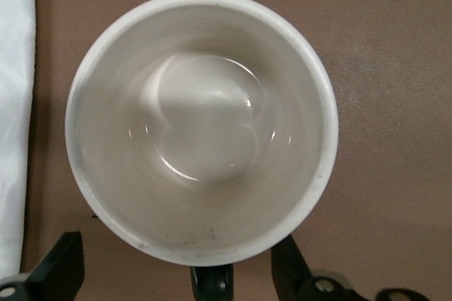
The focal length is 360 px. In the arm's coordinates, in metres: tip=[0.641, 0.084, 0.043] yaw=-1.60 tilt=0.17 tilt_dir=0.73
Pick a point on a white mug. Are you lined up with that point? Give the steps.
White mug: pixel (202, 128)
Spot straight below the gripper: (189, 216)
Offset right in the image: about 0.009 m
Offset up in the image: about 0.049 m
Image right, in the arm's axes = (cos(yaw), sin(yaw)) = (cos(-1.60), sin(-1.60)) = (-0.029, -1.000)
Image up, in the arm's axes = (-sin(yaw), cos(yaw)) = (1.000, -0.029)
Move = offset right * image right + offset up * image up = 0.009 * (-0.029, -1.000) + 0.049 * (1.000, -0.029) = (0.049, -0.010) m
New position = tip + move = (0.641, 0.084) + (0.049, -0.010) = (0.690, 0.074) m
Length of the move = sqrt(0.049^2 + (-0.010)^2) = 0.050 m
Lined up (within 0.02 m)? 0.050 >= 0.02, so no
